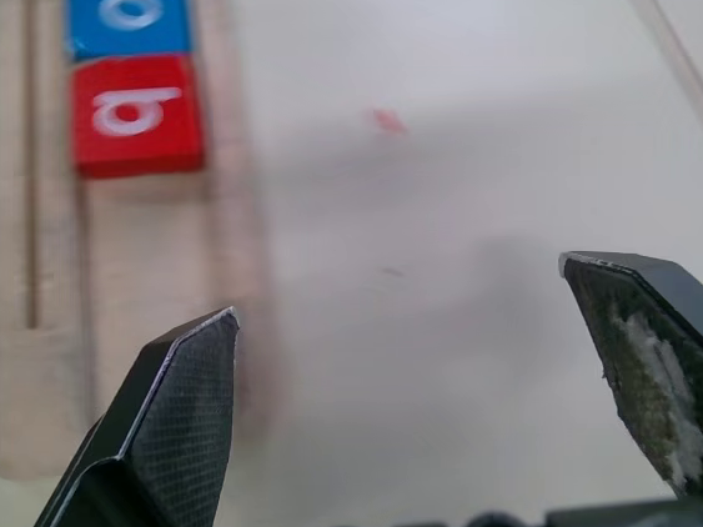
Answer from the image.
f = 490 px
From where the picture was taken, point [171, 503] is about 6.6 cm away.
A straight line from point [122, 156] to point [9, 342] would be 4.9 cm long.
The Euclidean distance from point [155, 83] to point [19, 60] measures 3.4 cm.
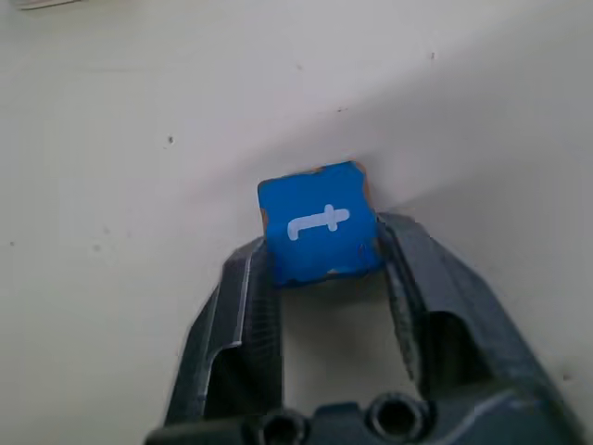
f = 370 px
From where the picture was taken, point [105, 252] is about 12.6 cm away.
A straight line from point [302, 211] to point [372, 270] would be 2.4 cm long.
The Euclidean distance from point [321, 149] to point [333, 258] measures 4.2 cm.
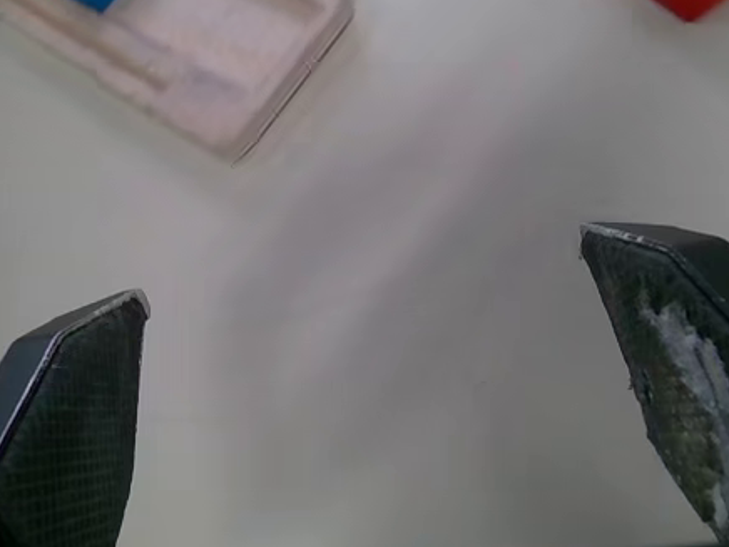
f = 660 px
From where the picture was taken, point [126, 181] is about 17.6 cm away.
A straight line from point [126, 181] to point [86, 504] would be 12.1 cm long.
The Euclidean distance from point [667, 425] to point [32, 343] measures 7.7 cm.
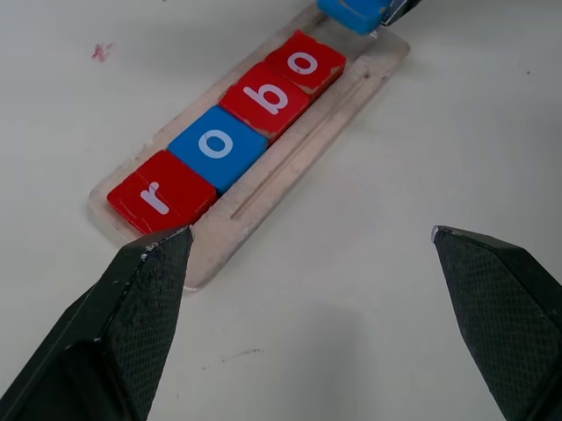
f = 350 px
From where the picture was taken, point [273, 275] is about 13.2 cm away.
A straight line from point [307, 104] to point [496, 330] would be 12.1 cm long.
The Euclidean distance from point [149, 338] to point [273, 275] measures 6.6 cm.
